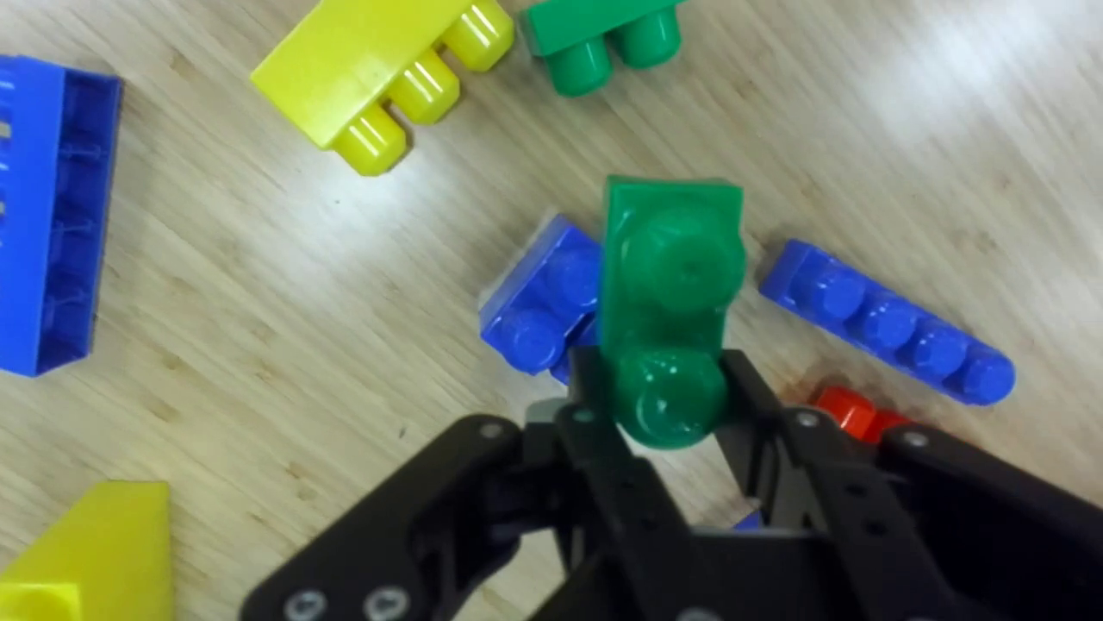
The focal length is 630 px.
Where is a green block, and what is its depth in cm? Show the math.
Position in the image: (676, 258)
Endpoints: (663, 448), (677, 181)
Size in pixels = √((677 - 663)² + (448 - 181)²) = 267 px
Real size ≈ 6.3 cm
Depth = focal length × real size / size in pixels = 630 × 6.3 / 267 = 14.9 cm
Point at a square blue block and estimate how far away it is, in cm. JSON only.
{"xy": [535, 302], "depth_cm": 26.9}
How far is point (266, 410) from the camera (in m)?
0.311
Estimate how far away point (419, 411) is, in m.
0.320
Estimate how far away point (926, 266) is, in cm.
32.9
